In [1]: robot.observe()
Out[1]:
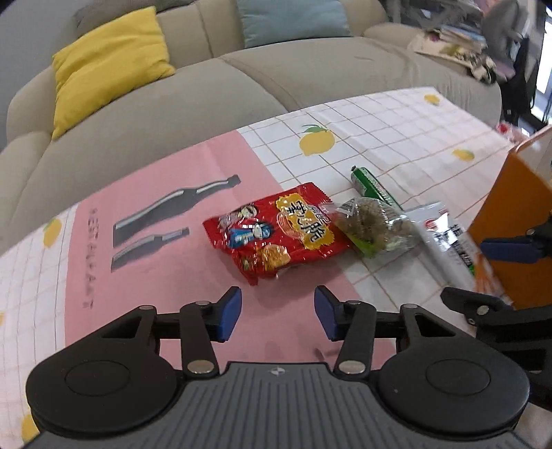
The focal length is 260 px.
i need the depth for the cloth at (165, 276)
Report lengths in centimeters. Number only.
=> 22.9
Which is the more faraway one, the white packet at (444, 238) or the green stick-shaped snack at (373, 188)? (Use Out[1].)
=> green stick-shaped snack
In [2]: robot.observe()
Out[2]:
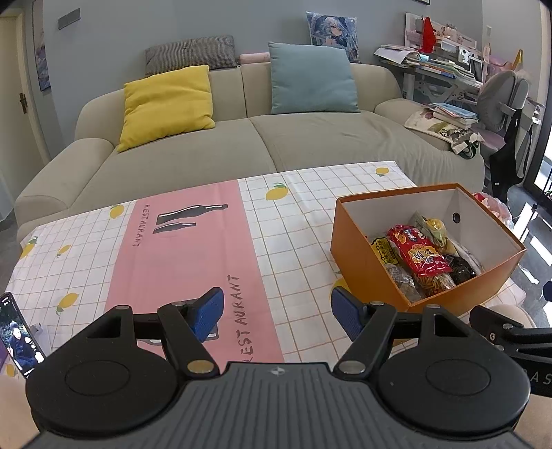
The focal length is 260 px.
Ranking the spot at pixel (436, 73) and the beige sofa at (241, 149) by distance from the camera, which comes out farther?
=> spot at pixel (436, 73)
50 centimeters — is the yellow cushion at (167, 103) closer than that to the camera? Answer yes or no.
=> no
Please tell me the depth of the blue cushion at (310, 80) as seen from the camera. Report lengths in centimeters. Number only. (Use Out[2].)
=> 109.9
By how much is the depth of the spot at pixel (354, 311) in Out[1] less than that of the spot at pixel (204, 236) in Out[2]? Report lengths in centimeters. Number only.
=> 41.4
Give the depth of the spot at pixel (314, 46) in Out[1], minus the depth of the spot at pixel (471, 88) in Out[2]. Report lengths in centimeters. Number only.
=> -22.1
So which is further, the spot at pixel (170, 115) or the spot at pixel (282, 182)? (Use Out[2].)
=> spot at pixel (170, 115)
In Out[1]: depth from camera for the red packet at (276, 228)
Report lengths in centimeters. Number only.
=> 21.7
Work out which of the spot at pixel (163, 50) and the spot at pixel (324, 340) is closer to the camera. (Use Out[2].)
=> spot at pixel (324, 340)
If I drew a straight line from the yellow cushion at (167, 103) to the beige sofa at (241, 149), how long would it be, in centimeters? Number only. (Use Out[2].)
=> 47.6
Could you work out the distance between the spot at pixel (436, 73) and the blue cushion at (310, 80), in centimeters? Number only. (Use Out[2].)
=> 70.9
